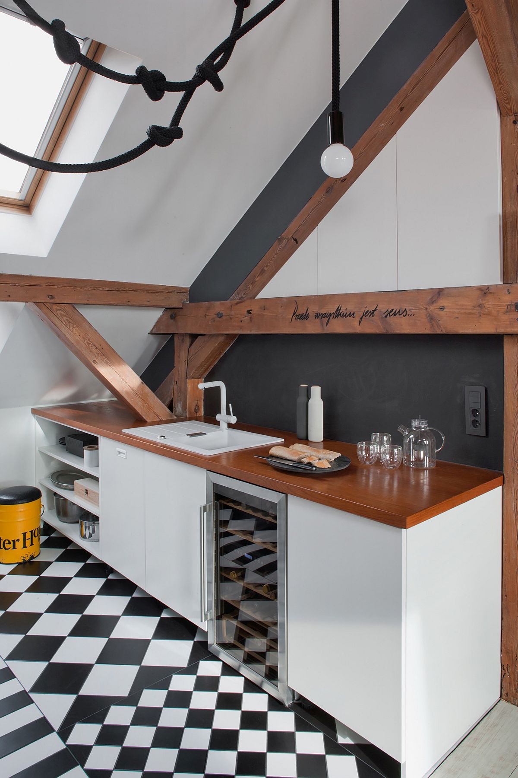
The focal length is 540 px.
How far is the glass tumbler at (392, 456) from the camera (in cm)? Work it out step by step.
Opposite edges: (391, 444), (391, 469)
Real size ≈ 9.0 cm
Size in pixels = 469 - 444 = 25 px
Depth = focal length · real size / size in pixels = 540 · 9.0 / 25 = 194.4 cm
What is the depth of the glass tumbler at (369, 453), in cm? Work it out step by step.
Opposite edges: (367, 441), (367, 465)
Real size ≈ 8.9 cm
Size in pixels = 465 - 441 = 24 px
Depth = focal length · real size / size in pixels = 540 · 8.9 / 24 = 200.2 cm
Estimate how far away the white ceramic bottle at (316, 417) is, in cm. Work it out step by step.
Opposite edges: (315, 385), (315, 442)
Real size ≈ 26.0 cm
Size in pixels = 442 - 385 = 57 px
Depth = focal length · real size / size in pixels = 540 · 26.0 / 57 = 246.3 cm
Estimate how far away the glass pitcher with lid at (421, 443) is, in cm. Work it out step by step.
Opposite edges: (420, 418), (420, 469)
Real size ≈ 18.5 cm
Size in pixels = 469 - 418 = 51 px
Depth = focal length · real size / size in pixels = 540 · 18.5 / 51 = 195.9 cm
